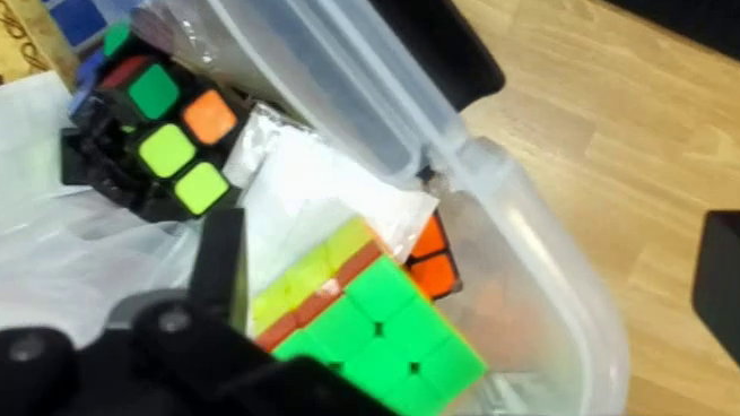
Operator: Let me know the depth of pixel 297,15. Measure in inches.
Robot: 8.7 inches
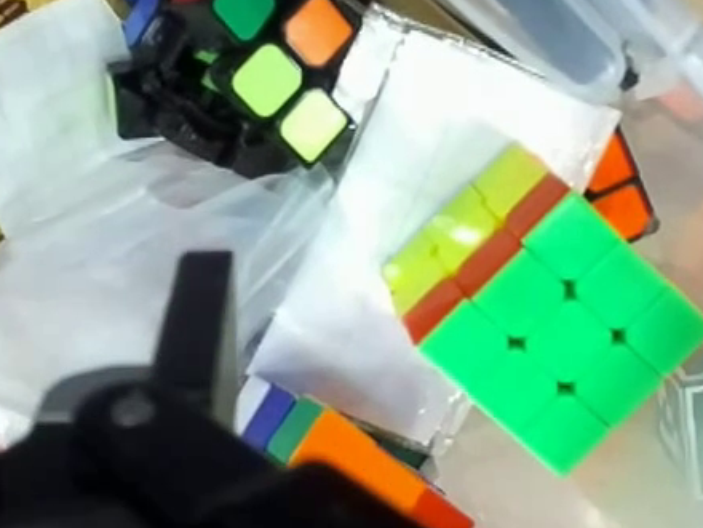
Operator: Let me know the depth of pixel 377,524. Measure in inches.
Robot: 3.7 inches
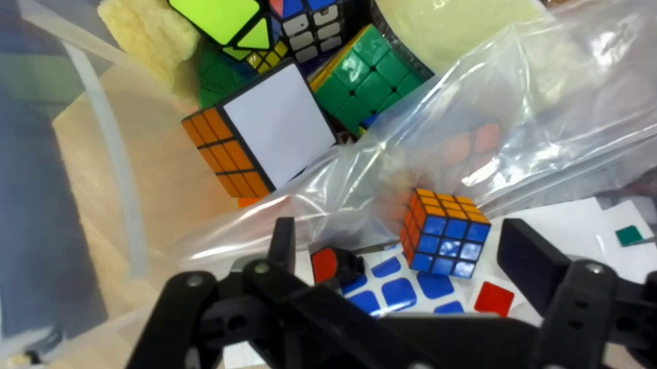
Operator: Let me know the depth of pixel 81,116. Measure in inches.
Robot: 5.3 inches
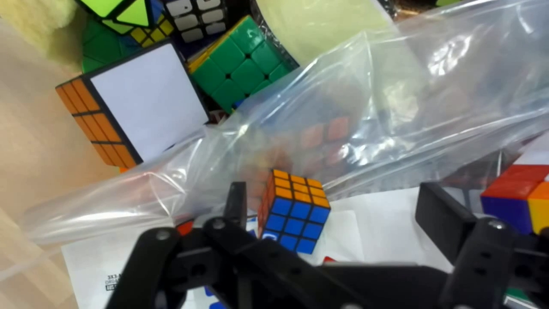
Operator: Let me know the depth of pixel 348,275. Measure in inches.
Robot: 3.6 inches
